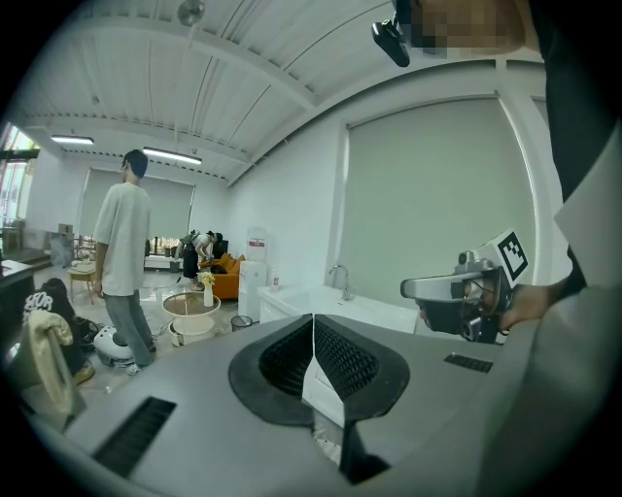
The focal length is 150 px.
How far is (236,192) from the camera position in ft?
12.072

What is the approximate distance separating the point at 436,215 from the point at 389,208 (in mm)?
382

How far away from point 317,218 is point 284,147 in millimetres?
1624

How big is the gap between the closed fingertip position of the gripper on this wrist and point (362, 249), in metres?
1.238

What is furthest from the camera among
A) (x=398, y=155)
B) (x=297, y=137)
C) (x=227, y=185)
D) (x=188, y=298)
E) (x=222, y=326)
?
(x=227, y=185)

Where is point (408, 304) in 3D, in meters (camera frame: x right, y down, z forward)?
(0.723, 0.445, 0.935)

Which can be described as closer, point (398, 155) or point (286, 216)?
point (398, 155)

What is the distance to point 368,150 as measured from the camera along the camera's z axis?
1.308m

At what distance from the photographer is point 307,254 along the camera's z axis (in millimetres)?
1503

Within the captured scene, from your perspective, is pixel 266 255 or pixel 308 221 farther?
pixel 266 255

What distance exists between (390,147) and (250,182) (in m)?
2.897

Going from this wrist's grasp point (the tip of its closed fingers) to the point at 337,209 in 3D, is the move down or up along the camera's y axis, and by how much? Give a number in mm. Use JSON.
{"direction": "up", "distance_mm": 409}

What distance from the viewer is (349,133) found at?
4.903ft

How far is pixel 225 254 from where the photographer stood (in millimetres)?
3365

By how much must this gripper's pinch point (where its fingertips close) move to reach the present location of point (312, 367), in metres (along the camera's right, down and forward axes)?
(-0.004, 0.624, 0.560)

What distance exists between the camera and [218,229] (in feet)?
13.352

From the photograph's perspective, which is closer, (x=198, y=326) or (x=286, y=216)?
(x=198, y=326)

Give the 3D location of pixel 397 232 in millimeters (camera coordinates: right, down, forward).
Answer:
(687, -100, 1070)

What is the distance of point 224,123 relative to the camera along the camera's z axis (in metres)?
1.781

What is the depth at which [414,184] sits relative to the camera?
997mm

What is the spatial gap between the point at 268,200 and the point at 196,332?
2014mm

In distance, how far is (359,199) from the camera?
134.5 cm

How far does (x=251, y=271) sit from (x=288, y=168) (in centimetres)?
153.5

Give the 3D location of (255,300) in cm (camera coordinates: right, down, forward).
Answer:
(-76.0, 74.7, 182.6)

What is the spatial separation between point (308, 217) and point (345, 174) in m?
0.622

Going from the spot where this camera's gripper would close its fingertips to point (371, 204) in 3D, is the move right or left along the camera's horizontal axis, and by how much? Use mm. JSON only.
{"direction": "right", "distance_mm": 535}

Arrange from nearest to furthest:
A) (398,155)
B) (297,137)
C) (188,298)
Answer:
(398,155) < (188,298) < (297,137)
